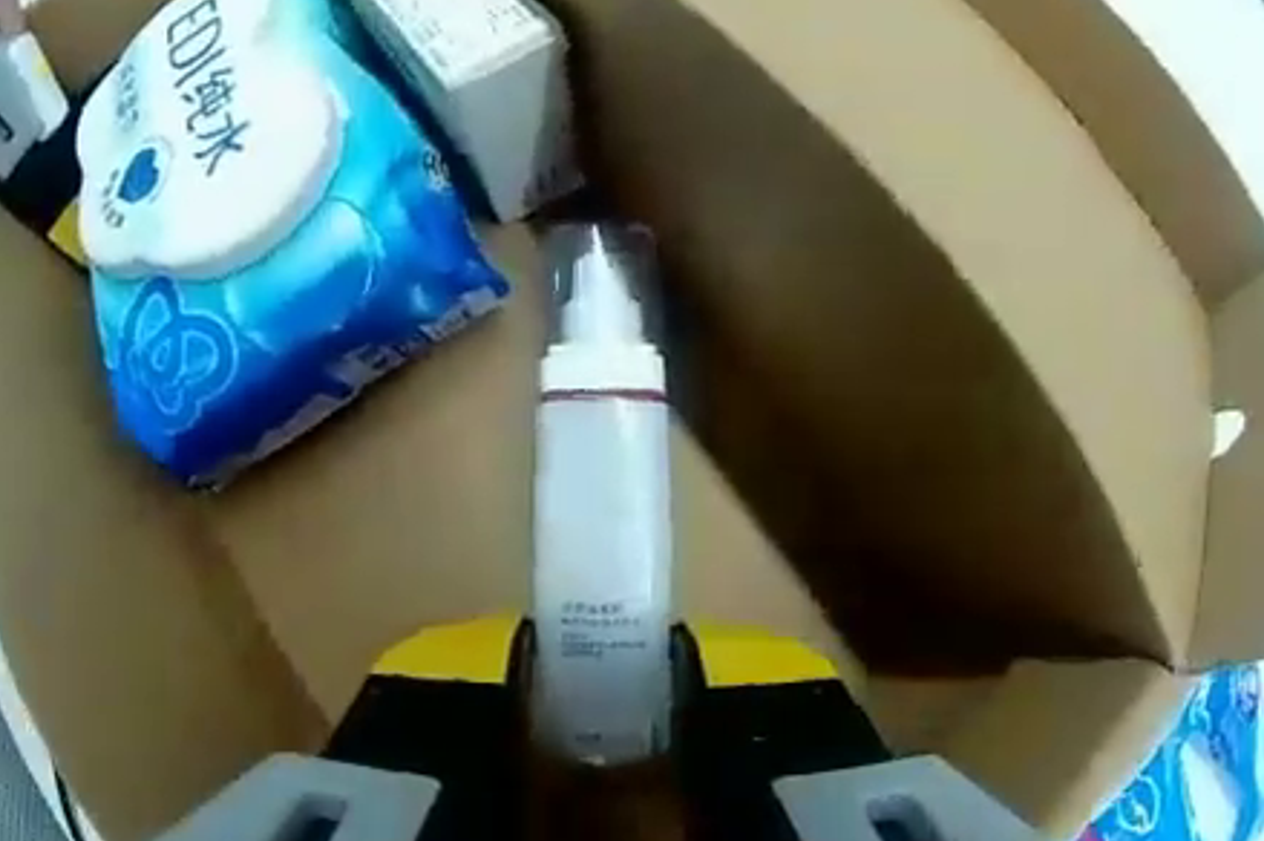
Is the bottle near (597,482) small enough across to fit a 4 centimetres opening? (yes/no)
Yes.
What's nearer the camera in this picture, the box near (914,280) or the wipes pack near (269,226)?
The box.
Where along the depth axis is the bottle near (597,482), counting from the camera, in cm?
12.1 centimetres.
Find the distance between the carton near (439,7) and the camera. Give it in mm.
111 millimetres.
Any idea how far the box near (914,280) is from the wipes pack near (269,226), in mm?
110 millimetres.
